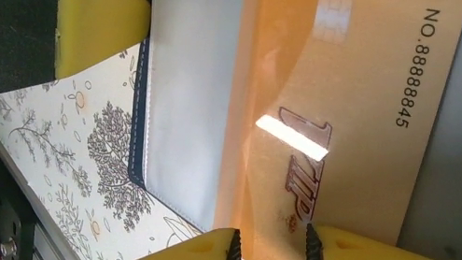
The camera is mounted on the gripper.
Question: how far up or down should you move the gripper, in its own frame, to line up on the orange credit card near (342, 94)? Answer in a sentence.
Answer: Nudge it 34 millimetres up.

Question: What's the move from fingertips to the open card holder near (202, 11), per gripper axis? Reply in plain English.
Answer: 24 millimetres to the left, 47 millimetres up and 59 millimetres forward to reach the open card holder near (202, 11).

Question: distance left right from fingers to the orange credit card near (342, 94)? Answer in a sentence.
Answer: It's 17 millimetres to the right.

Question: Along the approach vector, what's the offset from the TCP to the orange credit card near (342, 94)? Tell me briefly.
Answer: 16 millimetres from the fingertips.

